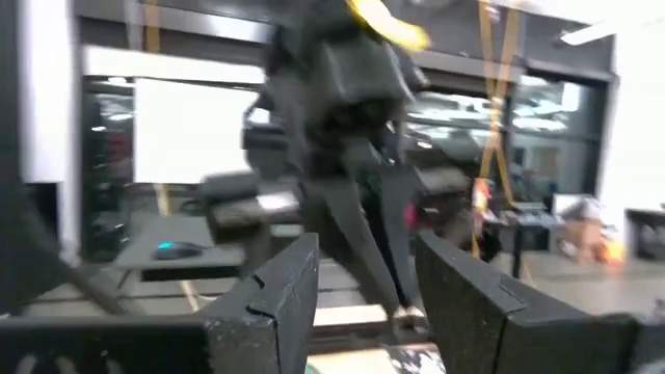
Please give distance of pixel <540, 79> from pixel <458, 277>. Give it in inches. It's about 195 in.
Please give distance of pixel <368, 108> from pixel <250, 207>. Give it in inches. It's about 3 in.
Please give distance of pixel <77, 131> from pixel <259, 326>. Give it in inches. It's about 141 in.
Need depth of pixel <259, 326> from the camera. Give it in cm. Approximately 5 cm.
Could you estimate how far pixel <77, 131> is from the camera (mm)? Looks like 2821 mm.
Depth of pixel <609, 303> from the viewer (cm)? Around 303 cm.
